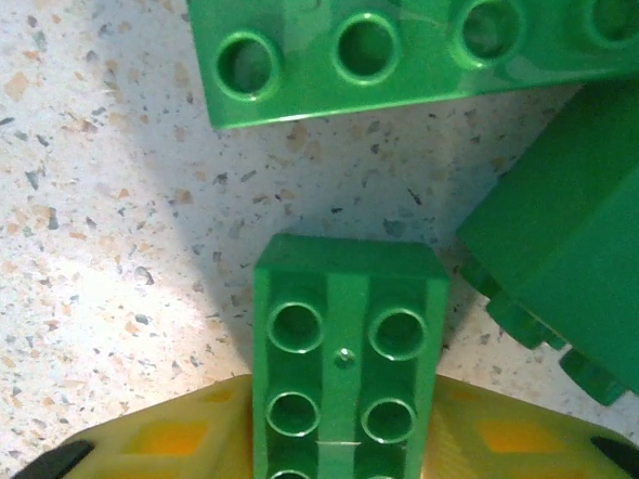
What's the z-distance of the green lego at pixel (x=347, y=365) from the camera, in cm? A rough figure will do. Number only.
7
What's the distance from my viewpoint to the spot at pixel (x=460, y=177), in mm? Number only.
81
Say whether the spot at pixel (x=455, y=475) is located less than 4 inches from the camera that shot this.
Yes
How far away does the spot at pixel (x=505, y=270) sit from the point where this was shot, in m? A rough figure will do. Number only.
0.06
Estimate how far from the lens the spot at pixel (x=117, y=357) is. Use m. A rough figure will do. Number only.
0.10
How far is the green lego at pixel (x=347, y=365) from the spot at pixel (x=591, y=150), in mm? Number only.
50
